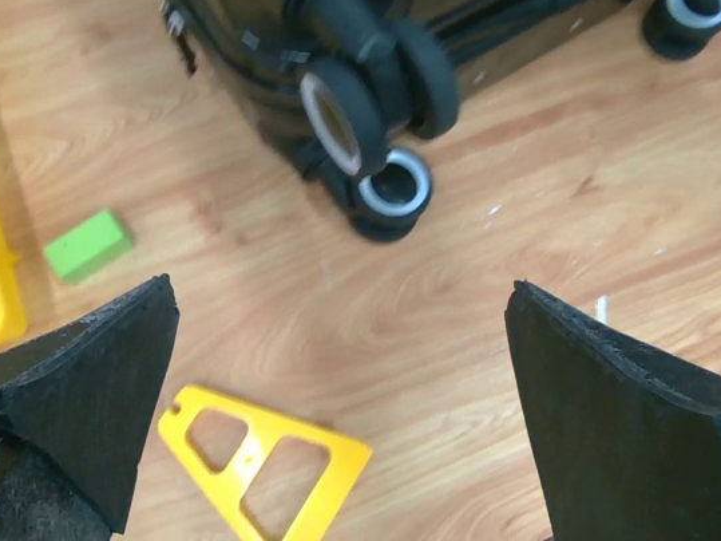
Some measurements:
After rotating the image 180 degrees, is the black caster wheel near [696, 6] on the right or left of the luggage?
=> Left
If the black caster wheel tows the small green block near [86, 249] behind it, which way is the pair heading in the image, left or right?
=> Right
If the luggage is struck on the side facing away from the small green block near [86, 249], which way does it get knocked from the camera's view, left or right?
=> Left
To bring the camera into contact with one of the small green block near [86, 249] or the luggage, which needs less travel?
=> The luggage
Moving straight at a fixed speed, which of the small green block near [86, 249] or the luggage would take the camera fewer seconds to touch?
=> The luggage
